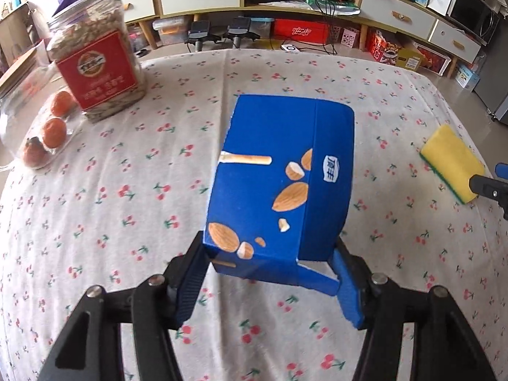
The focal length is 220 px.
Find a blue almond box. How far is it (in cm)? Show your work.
Position in the image: (280, 194)
Endpoints: (214, 183), (349, 200)
Size in pixels = sqrt((349 - 214)**2 + (200 - 183)**2) = 136 px
Real size ~ 6.6 cm
Distance = focal length * real size / size in pixels = 220 * 6.6 / 136 = 10.7 cm
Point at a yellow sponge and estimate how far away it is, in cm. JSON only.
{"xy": [444, 151], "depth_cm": 18.3}
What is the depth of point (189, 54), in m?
0.28
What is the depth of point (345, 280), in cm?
8.0
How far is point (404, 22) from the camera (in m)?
0.77
